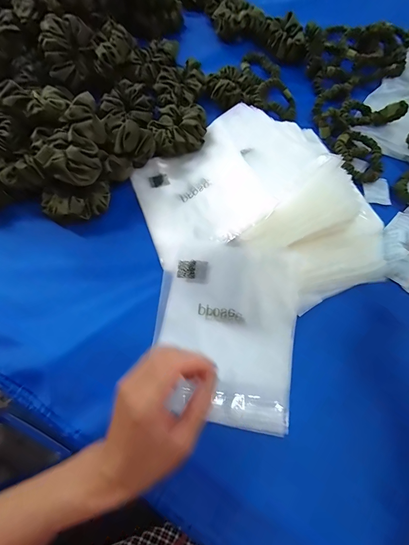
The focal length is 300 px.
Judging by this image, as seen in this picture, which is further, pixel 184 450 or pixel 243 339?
pixel 243 339

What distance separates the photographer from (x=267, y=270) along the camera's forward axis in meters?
0.332

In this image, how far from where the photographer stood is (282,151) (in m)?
0.393

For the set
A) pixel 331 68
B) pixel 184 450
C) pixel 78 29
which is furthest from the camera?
pixel 331 68

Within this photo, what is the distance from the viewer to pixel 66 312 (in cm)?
34.4

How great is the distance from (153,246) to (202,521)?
0.934 feet

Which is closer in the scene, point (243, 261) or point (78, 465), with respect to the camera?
point (78, 465)

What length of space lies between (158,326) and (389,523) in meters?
0.275

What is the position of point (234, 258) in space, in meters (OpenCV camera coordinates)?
(0.033, -0.016, 0.340)

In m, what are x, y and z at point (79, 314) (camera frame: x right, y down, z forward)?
(-0.141, 0.047, 0.343)

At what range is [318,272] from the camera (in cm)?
33.7

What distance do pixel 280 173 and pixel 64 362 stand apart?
32.9 cm

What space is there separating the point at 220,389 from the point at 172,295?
0.368 ft

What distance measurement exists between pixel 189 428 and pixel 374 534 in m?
0.204

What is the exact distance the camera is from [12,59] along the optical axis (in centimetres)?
42.3

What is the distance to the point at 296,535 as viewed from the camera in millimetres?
315

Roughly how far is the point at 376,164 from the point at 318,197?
0.128m

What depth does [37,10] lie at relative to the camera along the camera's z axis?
1.560 ft

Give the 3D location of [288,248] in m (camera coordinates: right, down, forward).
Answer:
(0.093, -0.026, 0.335)

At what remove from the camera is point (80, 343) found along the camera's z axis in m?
0.328

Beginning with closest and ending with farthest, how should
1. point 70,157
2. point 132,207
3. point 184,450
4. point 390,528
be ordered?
point 184,450 < point 390,528 < point 70,157 < point 132,207

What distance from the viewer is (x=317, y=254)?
339mm

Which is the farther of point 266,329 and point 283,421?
point 266,329
